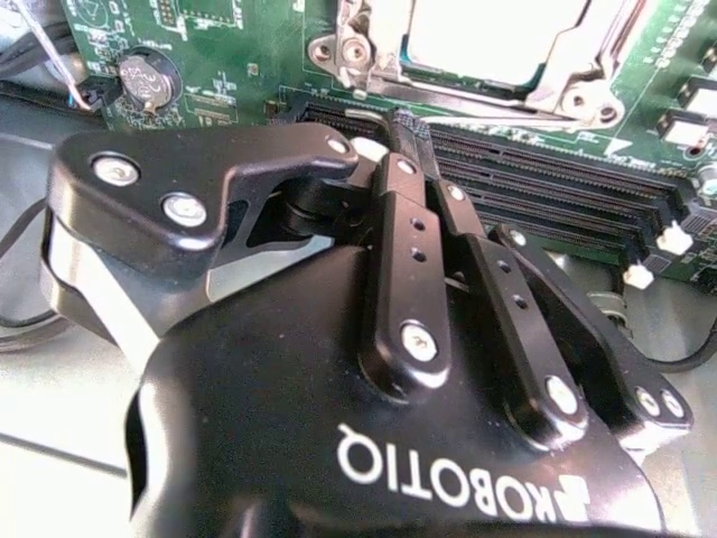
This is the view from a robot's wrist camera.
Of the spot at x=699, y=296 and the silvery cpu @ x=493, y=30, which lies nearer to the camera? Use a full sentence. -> When the spot at x=699, y=296 and the silvery cpu @ x=493, y=30 are compared by distance to the camera, the closer is the silvery cpu @ x=493, y=30.
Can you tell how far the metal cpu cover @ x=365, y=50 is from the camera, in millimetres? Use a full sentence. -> In camera coordinates, the metal cpu cover @ x=365, y=50 has a depth of 137 mm.
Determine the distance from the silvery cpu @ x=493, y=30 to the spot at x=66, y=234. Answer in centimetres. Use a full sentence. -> The real-world distance between the silvery cpu @ x=493, y=30 and the spot at x=66, y=234 is approximately 11.6 cm.
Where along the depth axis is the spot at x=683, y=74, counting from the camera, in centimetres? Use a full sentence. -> The spot at x=683, y=74 is at a depth of 12.7 cm.
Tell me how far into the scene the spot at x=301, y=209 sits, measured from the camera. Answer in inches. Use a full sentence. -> The z-distance from the camera to the spot at x=301, y=209 is 4.2 in.
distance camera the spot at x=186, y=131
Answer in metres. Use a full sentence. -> The distance between the lens and the spot at x=186, y=131 is 0.082 m.
